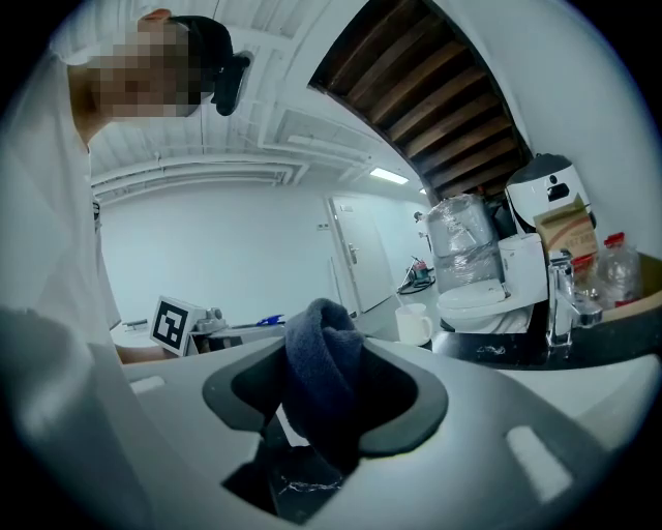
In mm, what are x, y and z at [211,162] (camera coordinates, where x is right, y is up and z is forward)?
(-1300, 1121, 1344)

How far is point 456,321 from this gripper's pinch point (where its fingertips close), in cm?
103.6

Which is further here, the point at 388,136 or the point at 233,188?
the point at 233,188

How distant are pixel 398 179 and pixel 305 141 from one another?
2.189 meters

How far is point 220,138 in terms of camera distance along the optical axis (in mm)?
1330

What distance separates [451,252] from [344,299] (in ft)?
5.140

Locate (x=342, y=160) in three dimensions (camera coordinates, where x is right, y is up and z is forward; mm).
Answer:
(250, 1602, 2235)

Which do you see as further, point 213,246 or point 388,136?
point 213,246

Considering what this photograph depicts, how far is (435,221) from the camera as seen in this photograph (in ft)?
3.699

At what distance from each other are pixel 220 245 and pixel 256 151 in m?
1.263

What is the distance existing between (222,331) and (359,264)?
8.000 feet

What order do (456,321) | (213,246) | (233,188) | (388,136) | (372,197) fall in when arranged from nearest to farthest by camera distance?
(456,321)
(388,136)
(213,246)
(233,188)
(372,197)

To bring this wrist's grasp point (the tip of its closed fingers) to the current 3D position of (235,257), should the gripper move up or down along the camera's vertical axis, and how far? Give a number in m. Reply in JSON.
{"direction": "up", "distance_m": 0.105}

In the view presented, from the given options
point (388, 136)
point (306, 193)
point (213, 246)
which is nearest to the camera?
point (388, 136)

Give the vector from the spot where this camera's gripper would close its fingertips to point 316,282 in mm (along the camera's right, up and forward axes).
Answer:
(-146, -227, 2013)

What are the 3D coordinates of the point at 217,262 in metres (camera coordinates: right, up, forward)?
(-1.248, -0.009, 1.576)

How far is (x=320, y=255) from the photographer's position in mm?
2236

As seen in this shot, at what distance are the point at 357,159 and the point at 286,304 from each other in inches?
92.93

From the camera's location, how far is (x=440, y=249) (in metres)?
1.131

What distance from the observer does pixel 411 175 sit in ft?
10.676

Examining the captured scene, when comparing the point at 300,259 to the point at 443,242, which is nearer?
the point at 443,242

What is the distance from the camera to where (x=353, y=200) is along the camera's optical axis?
2780 millimetres

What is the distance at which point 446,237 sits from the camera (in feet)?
3.521

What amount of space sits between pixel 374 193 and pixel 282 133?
2.295 meters

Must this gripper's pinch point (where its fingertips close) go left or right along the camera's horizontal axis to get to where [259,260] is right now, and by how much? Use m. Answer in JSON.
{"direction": "left", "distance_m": 0.821}

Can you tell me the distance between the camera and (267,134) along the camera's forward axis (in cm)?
135.7

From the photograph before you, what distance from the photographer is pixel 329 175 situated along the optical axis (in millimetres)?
2666
